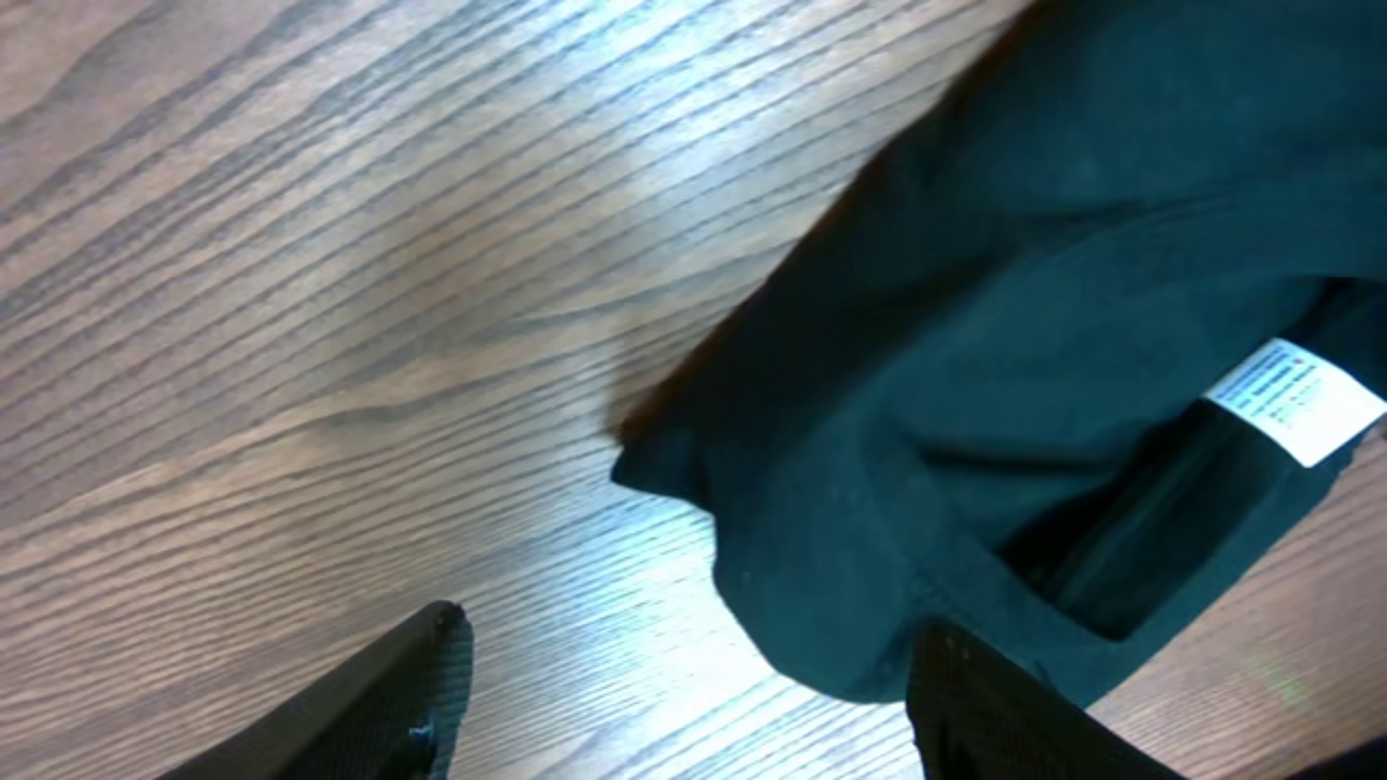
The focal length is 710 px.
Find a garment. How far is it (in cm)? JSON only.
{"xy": [956, 456], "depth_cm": 20.9}
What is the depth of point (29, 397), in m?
0.207
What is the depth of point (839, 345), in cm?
20.4
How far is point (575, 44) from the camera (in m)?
0.201
